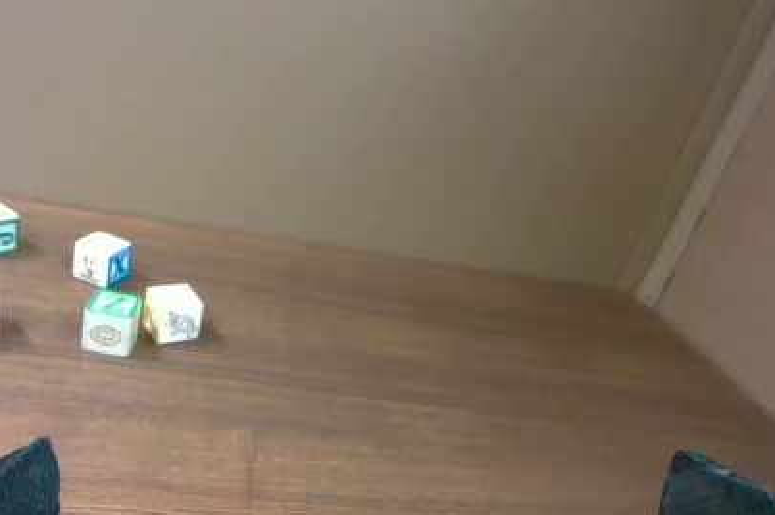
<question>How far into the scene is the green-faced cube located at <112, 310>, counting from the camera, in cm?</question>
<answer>40.1 centimeters</answer>
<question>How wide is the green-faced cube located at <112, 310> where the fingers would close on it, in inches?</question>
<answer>1.3 inches</answer>
